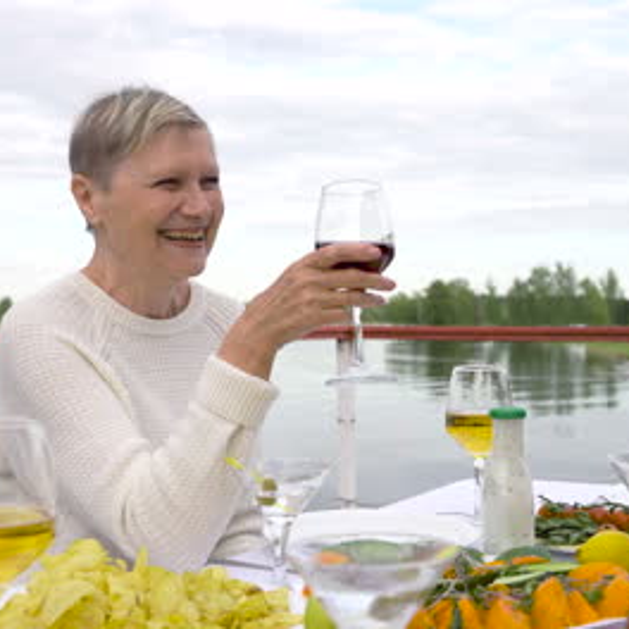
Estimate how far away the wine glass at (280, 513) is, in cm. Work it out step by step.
Endpoints: (324, 462), (276, 582)
True size ≈ 14.9 cm
Size in pixels = √((324 − 276)² + (582 − 462)²) = 129 px
Focal length ≈ 970 px
Distance from the camera = focal length × true size ÷ size in pixels = 970 × 14.9 ÷ 129 = 112.0 cm
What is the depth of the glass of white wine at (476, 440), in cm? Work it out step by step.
Endpoints: (498, 366), (477, 518)
True size ≈ 24.1 cm
Size in pixels = √((498 − 477)² + (518 − 366)²) = 153 px
Distance from the camera = focal length × true size ÷ size in pixels = 970 × 24.1 ÷ 153 = 152.8 cm
